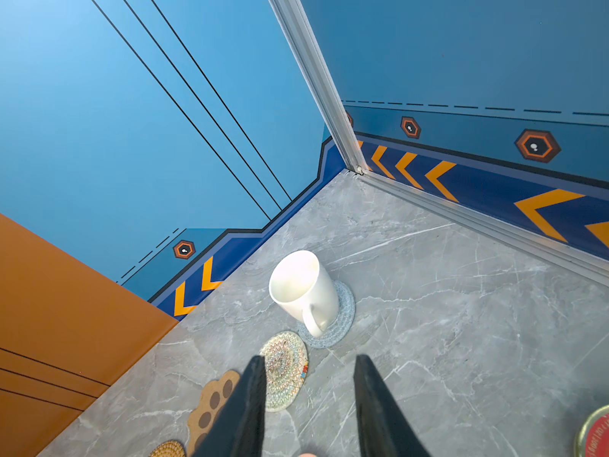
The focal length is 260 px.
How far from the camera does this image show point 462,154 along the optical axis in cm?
39.6

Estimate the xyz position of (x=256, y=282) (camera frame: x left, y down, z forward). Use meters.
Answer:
(0.104, 0.109, 0.569)

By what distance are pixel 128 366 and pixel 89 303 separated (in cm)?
18.9

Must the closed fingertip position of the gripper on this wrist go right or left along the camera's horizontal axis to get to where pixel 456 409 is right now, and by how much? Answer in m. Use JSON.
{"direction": "right", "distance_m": 0.162}

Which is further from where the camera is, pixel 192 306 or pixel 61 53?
pixel 192 306

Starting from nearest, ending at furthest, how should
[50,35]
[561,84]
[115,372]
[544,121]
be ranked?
[561,84]
[544,121]
[50,35]
[115,372]

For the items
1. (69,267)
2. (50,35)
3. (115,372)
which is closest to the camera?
(50,35)

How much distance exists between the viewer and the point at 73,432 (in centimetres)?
57.0

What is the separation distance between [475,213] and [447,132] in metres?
0.156

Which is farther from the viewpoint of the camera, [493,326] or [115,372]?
[115,372]

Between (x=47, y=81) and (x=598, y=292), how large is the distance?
778mm

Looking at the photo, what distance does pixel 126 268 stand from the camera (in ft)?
1.819

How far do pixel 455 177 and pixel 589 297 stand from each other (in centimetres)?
23.7

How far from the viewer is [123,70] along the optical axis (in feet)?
1.430

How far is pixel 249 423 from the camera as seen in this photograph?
71mm

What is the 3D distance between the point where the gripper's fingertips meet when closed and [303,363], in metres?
0.327

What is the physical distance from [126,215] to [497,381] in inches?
24.98

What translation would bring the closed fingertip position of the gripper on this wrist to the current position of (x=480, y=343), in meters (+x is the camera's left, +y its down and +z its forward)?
(-0.204, 0.079, 0.201)

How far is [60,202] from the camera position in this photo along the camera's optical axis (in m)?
0.465

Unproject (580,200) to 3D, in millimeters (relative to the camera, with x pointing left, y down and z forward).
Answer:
(-335, -32, 297)

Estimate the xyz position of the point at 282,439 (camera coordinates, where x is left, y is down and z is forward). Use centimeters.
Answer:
(2.8, 26.0, 34.7)

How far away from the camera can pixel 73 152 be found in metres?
0.448

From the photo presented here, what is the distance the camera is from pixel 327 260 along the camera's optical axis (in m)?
0.504

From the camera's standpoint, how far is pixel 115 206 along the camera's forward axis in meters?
0.505

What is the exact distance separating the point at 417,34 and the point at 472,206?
28.8 centimetres

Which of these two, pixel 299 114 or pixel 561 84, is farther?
pixel 299 114

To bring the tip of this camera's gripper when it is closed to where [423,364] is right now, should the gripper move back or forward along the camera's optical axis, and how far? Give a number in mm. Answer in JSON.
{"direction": "forward", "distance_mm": 219}
